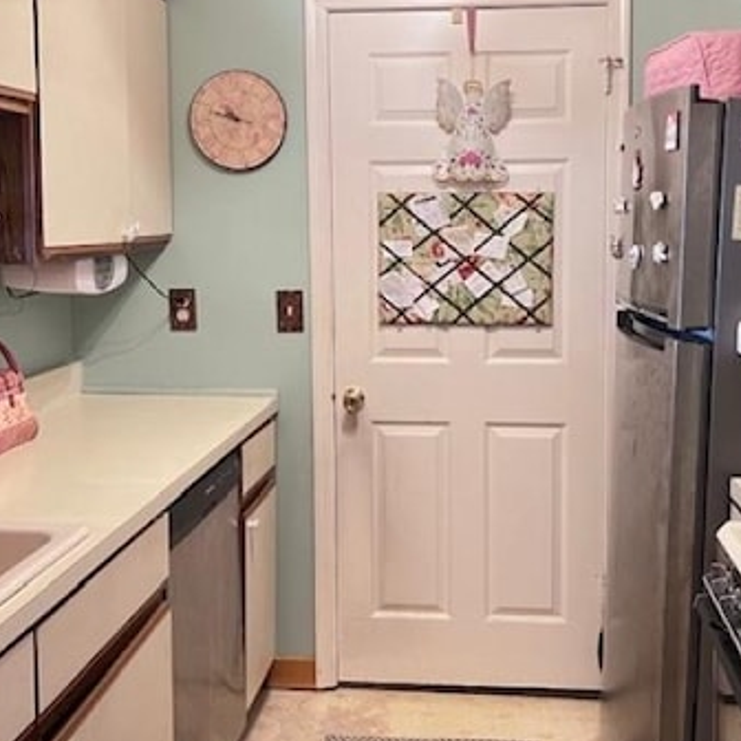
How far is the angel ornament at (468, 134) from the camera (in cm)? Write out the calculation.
Endpoints: (473, 79), (473, 189)
Actual size ≈ 31.5 cm
Size in pixels = 189 - 79 = 110 px
Focal length ≈ 1010 px
Depth = focal length × actual size / size in pixels = 1010 × 31.5 / 110 = 289.2 cm
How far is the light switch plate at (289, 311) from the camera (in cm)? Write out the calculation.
Endpoints: (289, 289), (290, 334)
Actual size ≈ 13.2 cm
Size in pixels = √((290 - 289)² + (334 - 289)²) = 45 px
Depth = focal length × actual size / size in pixels = 1010 × 13.2 / 45 = 296.3 cm
